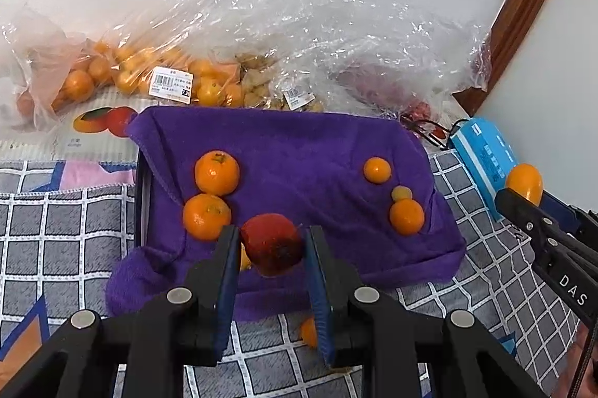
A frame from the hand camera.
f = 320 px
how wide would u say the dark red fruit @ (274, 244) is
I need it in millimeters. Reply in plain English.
Measured across, the dark red fruit @ (274, 244) comes to 22 mm.
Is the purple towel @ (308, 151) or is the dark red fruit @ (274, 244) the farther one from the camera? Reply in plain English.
Looking at the purple towel @ (308, 151) and the dark red fruit @ (274, 244), the one further back is the purple towel.
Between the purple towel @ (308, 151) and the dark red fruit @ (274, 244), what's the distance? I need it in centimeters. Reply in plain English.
Measured in 3D, the distance from the purple towel @ (308, 151) to the dark red fruit @ (274, 244) is 26.9 cm.
